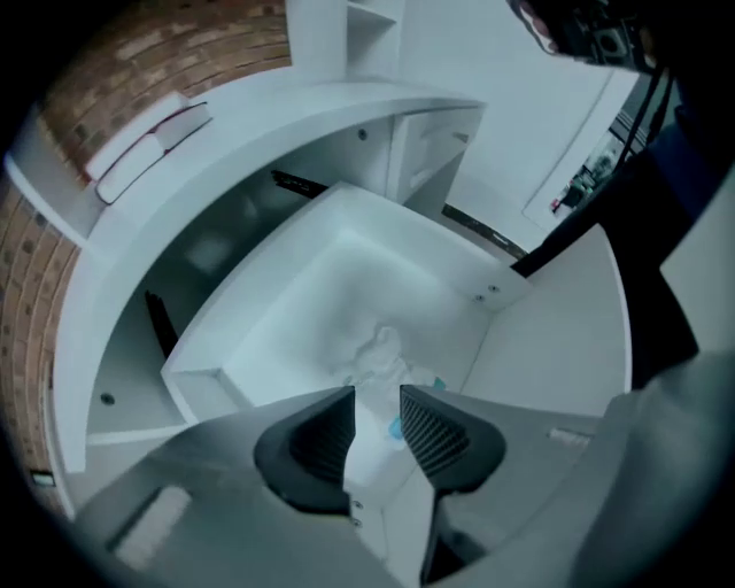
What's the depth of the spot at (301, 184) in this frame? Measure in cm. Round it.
32 cm
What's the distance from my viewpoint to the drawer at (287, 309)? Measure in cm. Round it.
25 cm
